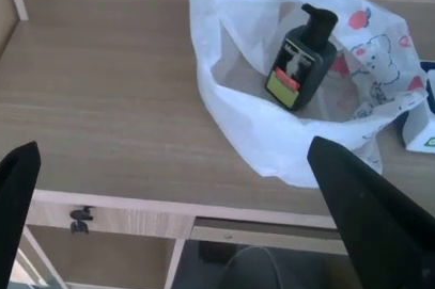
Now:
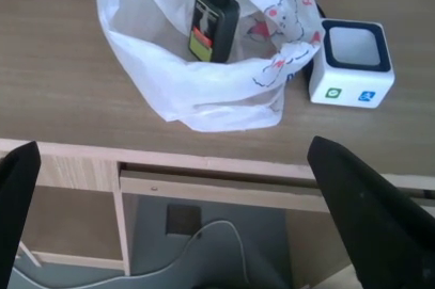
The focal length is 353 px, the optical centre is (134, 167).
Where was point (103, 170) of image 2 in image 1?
[178, 222]
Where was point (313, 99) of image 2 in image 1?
[410, 147]
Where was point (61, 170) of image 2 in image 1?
[131, 220]
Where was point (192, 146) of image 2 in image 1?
[288, 203]
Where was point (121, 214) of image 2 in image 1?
[177, 255]
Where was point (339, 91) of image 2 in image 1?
out of view
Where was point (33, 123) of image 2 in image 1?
[111, 175]
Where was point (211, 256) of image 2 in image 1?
[248, 284]
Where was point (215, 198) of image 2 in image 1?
[290, 246]
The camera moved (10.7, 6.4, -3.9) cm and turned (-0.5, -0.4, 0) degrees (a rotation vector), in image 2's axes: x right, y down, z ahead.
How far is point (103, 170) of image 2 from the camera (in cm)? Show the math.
In image 1: (178, 222)
Lens distortion: small
With the camera's turn undone = (178, 222) rotated by (0.5, 0.4, 0) degrees = (180, 219)
Parallax in x = 180 - 103 = 77 px
Pixels from centre = 180 - 134 = 46 px
Depth = (focal length * move right - pixels from centre * move ahead) / parallax = (353 * 10.7 - 46 * (-3.9)) / 77 = (3777.1 - (-179.4)) / 77 = 3956.5 / 77 = 51.4 cm
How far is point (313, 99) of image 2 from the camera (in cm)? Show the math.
In image 1: (410, 147)
Lens distortion: too large to triangulate
Depth ≈ 47.6 cm
